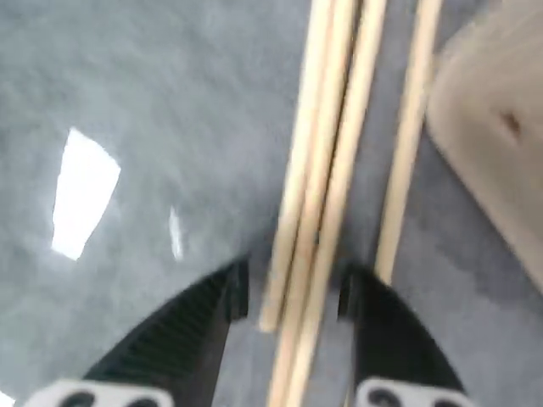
From the camera, how far is pixel (65, 85)?
[1] 0.5 in
[2] 4.2 in
[3] 2.1 in
[4] 1.0 in
Answer: [2] 4.2 in
How far into the scene is pixel (168, 169), counting from the camera?
[1] 8.5 in
[2] 1.2 in
[3] 2.3 in
[4] 4.4 in
Answer: [4] 4.4 in
What distance separates pixel (249, 393) from the camera?
[1] 2.4 in
[2] 5.2 in
[3] 11.2 in
[4] 24.2 in
Answer: [2] 5.2 in
